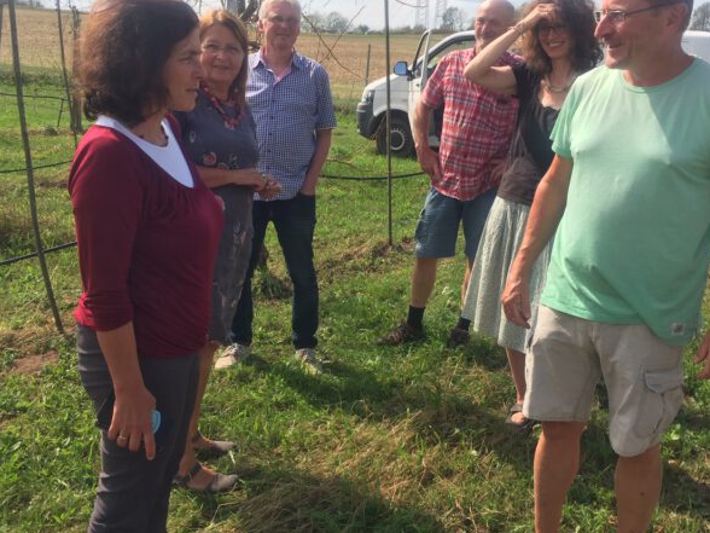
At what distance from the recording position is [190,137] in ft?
8.82

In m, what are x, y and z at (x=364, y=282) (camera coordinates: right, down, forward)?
(0.06, 0.11, 5.07)

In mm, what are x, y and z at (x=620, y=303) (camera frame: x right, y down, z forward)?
(701, 99, 1873)

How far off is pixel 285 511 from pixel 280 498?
0.21ft

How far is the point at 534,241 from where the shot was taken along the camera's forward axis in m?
2.22

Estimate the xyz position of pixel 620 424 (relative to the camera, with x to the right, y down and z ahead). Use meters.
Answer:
(0.72, 0.43, 1.92)

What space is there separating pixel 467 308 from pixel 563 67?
1.15m

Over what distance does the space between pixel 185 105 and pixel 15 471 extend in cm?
188

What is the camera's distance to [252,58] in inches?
137

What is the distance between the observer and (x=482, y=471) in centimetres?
279

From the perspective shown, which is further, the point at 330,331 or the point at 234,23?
the point at 330,331

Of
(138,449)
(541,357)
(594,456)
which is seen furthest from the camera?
(594,456)

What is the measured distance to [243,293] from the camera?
3.66 meters

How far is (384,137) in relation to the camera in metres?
10.5

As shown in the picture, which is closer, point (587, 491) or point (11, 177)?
point (587, 491)

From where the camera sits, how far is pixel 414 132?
3.82 meters

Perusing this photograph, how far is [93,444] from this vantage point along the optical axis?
296 cm

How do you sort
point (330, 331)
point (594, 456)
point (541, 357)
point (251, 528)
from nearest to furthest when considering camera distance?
point (541, 357)
point (251, 528)
point (594, 456)
point (330, 331)

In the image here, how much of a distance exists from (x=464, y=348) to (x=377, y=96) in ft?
24.4

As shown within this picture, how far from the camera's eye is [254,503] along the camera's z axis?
100 inches

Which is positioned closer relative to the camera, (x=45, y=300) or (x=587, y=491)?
(x=587, y=491)

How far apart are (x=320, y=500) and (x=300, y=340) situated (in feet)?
4.31

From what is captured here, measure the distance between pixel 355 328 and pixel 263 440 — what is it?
1372 millimetres
